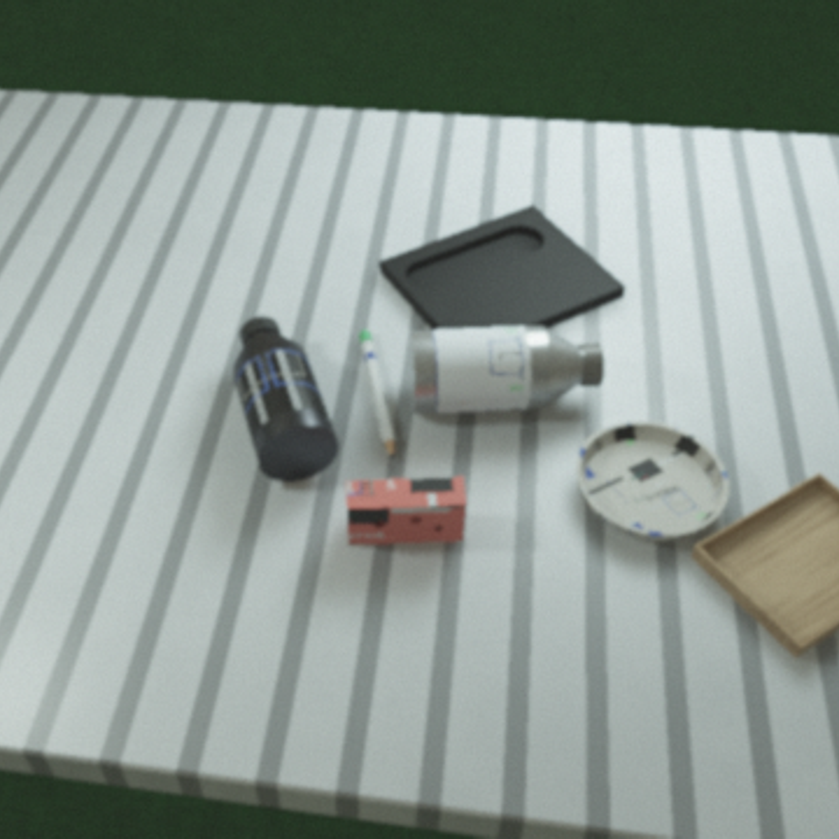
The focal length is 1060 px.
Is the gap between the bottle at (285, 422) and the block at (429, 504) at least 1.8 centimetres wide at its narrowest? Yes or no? yes
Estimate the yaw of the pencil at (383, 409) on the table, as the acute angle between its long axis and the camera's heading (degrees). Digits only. 12
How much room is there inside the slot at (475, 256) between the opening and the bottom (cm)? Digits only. 0.9
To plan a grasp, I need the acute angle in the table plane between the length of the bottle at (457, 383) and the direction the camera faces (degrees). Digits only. 84
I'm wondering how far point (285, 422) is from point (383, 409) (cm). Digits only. 9.3
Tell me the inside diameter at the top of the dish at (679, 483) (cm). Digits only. 9.0
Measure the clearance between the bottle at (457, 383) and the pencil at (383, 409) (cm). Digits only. 1.6
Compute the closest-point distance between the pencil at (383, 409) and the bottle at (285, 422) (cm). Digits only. 3.7
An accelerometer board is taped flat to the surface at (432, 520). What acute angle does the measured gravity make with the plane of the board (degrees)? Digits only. 0
